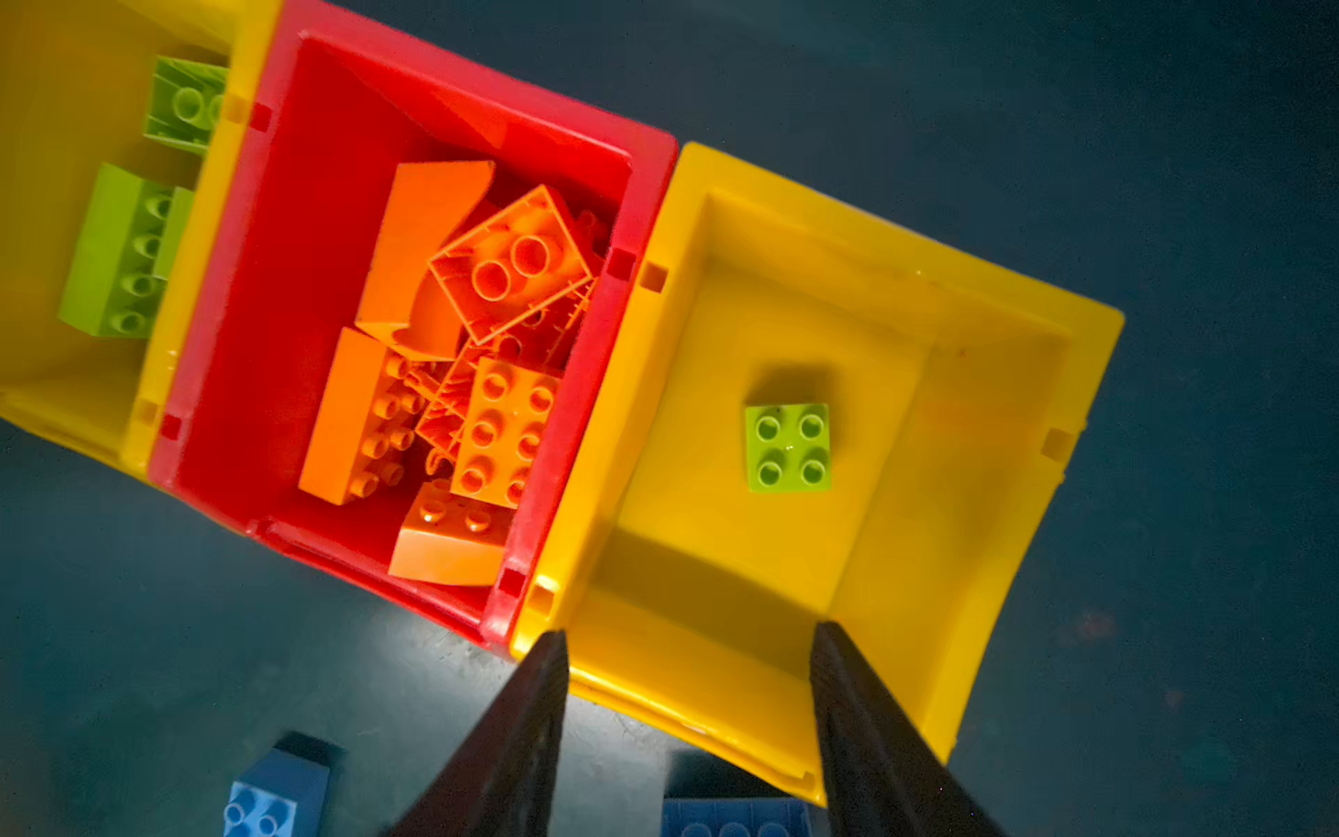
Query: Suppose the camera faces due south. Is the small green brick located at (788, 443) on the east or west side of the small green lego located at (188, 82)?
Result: West
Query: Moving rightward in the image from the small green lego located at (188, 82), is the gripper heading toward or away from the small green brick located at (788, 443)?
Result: Toward
